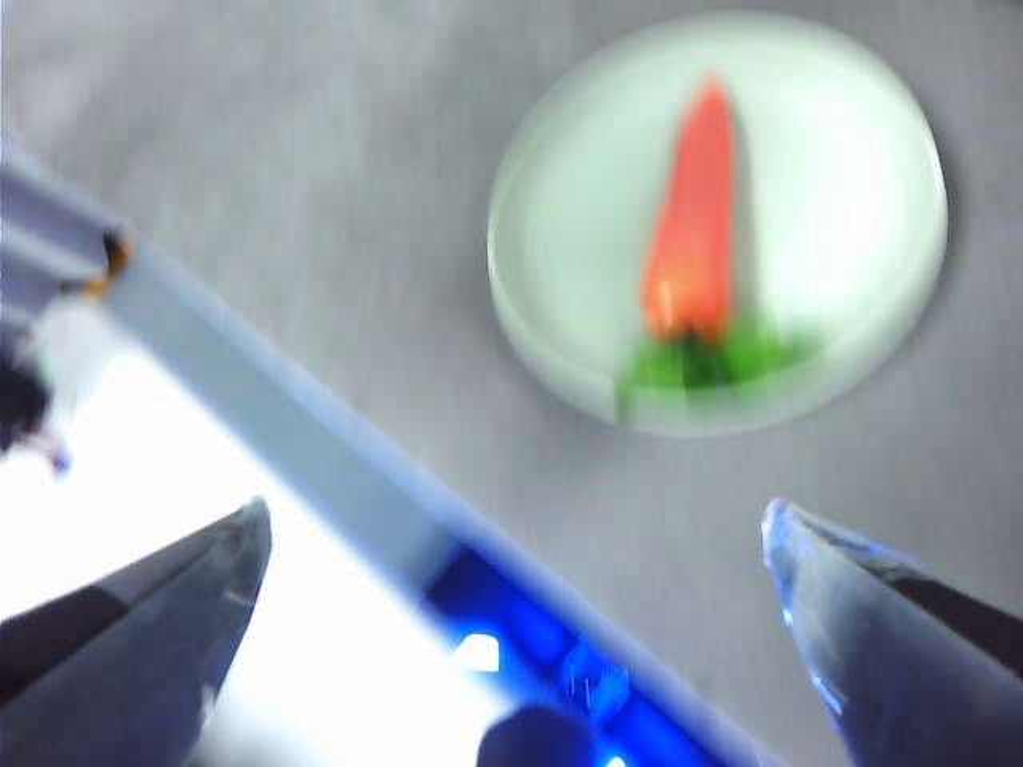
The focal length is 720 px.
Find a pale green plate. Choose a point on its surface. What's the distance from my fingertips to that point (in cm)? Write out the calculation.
Where the fingertips would meet: at (523, 520), depth ≈ 13.4 cm
Pale green plate: at (839, 222), depth ≈ 32.3 cm
Forward = object depth − fingertip depth = 32.3 − 13.4 = 18.9 cm
Right of the fingertips ≈ 14.1 cm
Down from the fingertips ≈ -9.7 cm
Total distance = √(forward² + right² + down²) = √(18.9² + 14.1² + (-9.7)²) = 25.5 cm
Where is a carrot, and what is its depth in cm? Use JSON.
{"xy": [688, 280], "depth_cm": 30.2}
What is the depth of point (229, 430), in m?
0.413
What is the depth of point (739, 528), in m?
0.305
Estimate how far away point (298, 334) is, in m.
0.409
